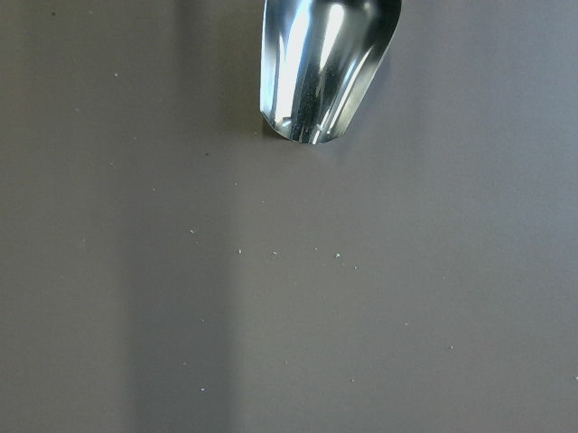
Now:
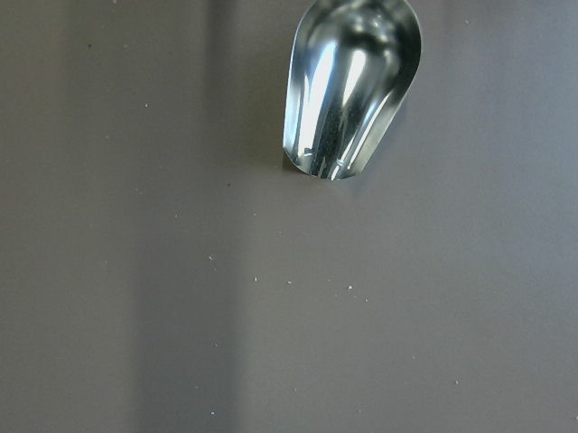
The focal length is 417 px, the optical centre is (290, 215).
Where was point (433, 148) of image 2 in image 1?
[420, 106]
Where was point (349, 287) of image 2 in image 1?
[337, 255]
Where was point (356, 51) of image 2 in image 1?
[333, 6]
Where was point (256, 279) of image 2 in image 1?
[240, 251]
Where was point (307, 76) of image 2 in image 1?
[282, 35]
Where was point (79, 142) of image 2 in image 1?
[48, 117]
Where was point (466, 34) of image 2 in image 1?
out of view
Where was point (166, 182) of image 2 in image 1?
[142, 155]
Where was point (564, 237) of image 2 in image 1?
[559, 194]
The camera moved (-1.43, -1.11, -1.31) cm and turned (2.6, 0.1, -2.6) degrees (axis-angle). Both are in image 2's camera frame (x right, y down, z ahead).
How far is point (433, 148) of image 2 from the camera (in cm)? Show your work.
In image 1: (420, 106)
Lens distortion: small
With the camera's turn undone = (420, 106) rotated by (-2.6, -0.1, 2.6) degrees = (422, 132)
Disparity in y = 132 − 148 = -16 px
Pixels from centre = 132 − 215 = -83 px
Depth = (focal length × move down − pixels from centre × move ahead) ÷ disparity = (417 × (-1.11) − (-83) × (-1.31)) ÷ (-16) = (-462.87 − 108.73) ÷ (-16) = -571.6 ÷ (-16) = 35.7 cm
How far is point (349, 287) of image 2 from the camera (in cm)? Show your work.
In image 1: (337, 255)
Lens distortion: small
With the camera's turn undone = (337, 255) rotated by (-2.6, -0.1, 2.6) degrees = (334, 276)
Disparity in x = 334 − 349 = -15 px
Pixels from centre = 334 − 290 = 44 px
Depth = (focal length × move right − pixels from centre × move ahead) ÷ disparity = (417 × (-1.43) − 44 × (-1.31)) ÷ (-15) = (-596.31 − (-57.64)) ÷ (-15) = -538.67 ÷ (-15) = 35.9 cm
